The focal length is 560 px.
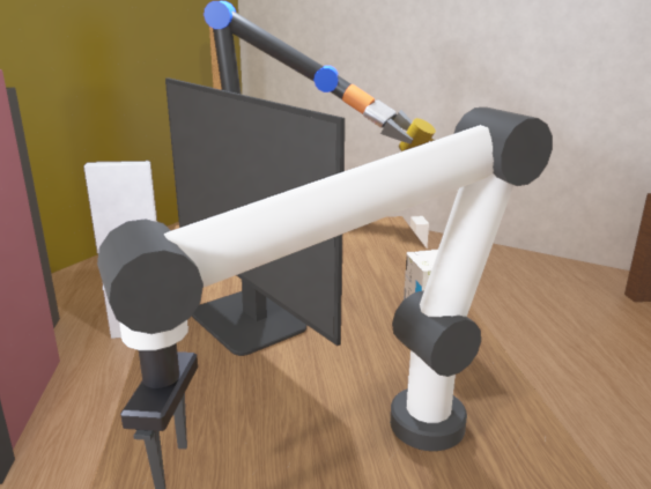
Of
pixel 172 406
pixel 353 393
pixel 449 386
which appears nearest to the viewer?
pixel 172 406

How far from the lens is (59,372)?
252.9 cm

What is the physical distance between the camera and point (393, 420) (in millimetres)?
845

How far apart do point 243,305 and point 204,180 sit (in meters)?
0.273

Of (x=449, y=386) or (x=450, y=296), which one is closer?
(x=450, y=296)

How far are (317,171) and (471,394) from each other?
0.458m

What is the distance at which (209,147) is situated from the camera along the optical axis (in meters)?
1.105

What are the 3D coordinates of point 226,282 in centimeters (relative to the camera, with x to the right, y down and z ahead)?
(-23.5, 9.0, 132.5)

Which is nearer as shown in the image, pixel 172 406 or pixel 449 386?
pixel 172 406

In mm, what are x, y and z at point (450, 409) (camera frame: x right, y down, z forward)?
(188, 248, 839)

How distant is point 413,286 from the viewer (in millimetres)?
1052

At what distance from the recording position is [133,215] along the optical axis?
256.3 centimetres

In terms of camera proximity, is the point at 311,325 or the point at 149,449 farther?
the point at 311,325

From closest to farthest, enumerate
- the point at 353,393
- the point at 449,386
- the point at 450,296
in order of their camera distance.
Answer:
the point at 450,296 < the point at 449,386 < the point at 353,393

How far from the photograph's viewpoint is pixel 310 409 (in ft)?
2.975

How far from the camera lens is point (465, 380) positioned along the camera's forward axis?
977 millimetres

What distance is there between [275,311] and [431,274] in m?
0.483

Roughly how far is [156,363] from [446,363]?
387 millimetres

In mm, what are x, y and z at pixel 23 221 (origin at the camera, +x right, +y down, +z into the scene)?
(-1205, -93, 2254)

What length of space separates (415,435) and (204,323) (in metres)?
0.509

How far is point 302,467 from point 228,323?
41.0 cm

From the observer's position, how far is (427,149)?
2.209 feet

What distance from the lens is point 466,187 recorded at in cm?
73.7
